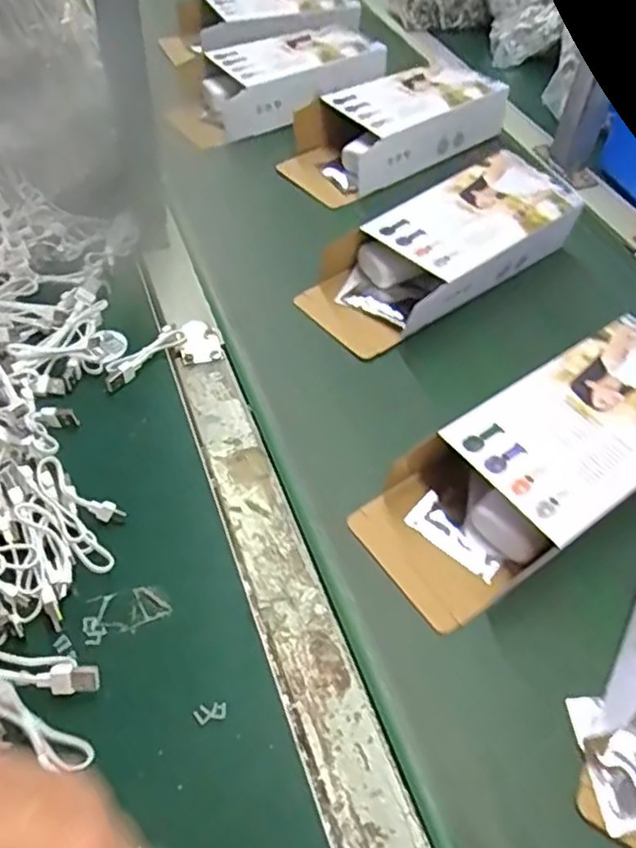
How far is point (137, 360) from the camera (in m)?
0.472
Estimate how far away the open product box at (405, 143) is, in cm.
69.1
